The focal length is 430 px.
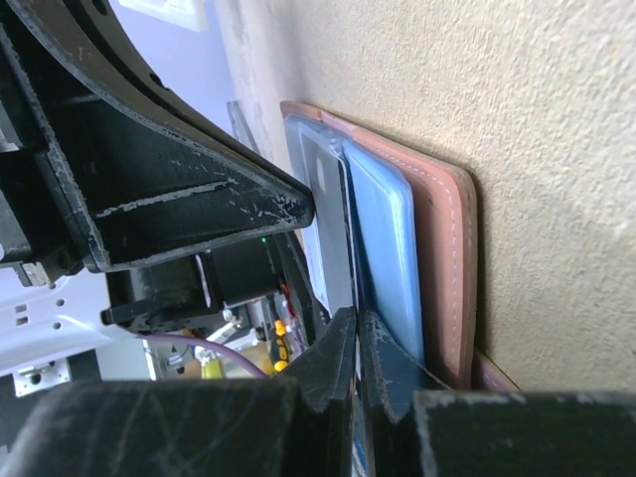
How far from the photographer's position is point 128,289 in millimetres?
375

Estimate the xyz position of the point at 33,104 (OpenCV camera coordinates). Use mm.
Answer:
(-91, -43, 148)

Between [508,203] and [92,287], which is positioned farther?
[92,287]

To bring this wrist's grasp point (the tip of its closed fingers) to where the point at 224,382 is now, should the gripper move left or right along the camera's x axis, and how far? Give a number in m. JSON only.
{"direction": "left", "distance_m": 0.022}

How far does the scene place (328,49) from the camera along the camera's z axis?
139mm

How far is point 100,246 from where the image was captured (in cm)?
17.0

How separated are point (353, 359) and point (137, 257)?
0.366 ft

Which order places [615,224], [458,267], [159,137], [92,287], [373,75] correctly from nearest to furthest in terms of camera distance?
[615,224], [458,267], [373,75], [159,137], [92,287]

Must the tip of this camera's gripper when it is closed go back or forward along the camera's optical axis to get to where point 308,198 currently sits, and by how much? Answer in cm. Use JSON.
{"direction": "forward", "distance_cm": 2.9}

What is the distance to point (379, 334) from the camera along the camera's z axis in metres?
0.111

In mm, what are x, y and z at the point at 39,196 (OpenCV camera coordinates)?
(-98, -15, 163)

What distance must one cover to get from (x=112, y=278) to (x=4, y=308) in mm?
84

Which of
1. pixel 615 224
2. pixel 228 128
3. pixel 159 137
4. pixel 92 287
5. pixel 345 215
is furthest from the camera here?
pixel 228 128

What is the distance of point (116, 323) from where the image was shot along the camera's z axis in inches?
14.33

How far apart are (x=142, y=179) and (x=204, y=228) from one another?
2.9 centimetres

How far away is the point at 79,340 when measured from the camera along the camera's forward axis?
0.381 m

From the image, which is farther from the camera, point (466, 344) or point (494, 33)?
point (466, 344)

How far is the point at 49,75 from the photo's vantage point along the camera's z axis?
15.1cm

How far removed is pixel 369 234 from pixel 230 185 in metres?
0.076

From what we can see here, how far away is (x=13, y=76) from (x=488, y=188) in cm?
14.9

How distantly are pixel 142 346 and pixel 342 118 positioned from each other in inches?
48.88

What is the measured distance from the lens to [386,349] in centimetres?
9.9

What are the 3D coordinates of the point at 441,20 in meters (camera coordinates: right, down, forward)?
(0.021, -0.038, 0.072)

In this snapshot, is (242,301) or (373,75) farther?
(242,301)

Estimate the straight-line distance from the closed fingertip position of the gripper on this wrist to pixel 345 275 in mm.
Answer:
17

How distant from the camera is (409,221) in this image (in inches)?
3.49

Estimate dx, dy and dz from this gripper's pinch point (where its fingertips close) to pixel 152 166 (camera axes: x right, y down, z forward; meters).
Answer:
(-0.076, -0.055, 0.023)
